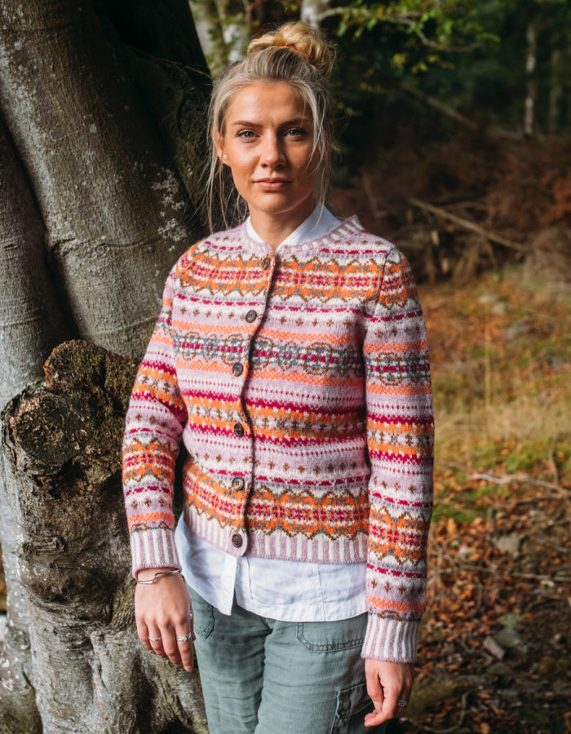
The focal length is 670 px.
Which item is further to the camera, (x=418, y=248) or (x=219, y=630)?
(x=418, y=248)

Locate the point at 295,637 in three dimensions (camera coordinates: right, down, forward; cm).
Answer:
(2, 60, 147)

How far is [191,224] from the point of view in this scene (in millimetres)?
1971

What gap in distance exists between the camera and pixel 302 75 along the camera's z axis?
147 centimetres

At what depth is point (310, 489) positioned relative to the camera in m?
1.46

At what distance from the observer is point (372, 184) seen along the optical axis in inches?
424

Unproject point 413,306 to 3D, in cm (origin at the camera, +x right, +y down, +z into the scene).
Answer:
(27, -13, 143)

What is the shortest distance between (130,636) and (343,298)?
1.18 m

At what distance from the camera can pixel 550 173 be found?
30.2 ft

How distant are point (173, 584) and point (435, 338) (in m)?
6.71

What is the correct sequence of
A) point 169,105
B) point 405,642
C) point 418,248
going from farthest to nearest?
point 418,248 → point 169,105 → point 405,642

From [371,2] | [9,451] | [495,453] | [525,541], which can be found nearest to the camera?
[9,451]

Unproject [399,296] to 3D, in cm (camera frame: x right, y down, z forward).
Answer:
(24, -15, 141)

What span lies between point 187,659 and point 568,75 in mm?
17285

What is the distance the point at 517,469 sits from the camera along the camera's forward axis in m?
4.25

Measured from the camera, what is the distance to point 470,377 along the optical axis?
20.9 ft

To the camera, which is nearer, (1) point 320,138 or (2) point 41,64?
(1) point 320,138

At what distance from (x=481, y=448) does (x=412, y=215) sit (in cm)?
638

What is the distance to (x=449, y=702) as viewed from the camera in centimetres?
264

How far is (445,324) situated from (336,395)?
7.09m

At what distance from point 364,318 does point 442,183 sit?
9578mm

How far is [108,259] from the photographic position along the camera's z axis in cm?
188

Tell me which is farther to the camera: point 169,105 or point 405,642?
point 169,105
